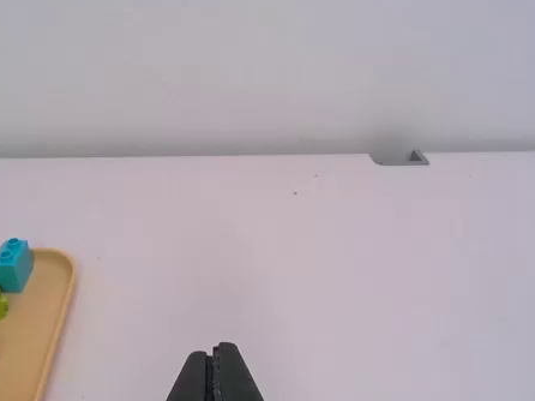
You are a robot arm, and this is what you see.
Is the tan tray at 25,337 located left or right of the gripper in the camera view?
Left
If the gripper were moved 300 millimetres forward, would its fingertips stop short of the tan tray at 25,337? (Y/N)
N
